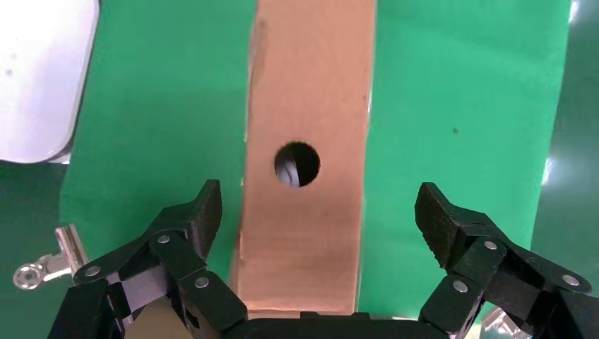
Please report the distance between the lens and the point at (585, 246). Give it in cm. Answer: 42.6
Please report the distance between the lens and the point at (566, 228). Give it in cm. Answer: 42.4
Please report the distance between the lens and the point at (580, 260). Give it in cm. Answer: 42.5
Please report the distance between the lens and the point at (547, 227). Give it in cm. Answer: 42.2
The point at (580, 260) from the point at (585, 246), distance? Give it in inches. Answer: 0.8
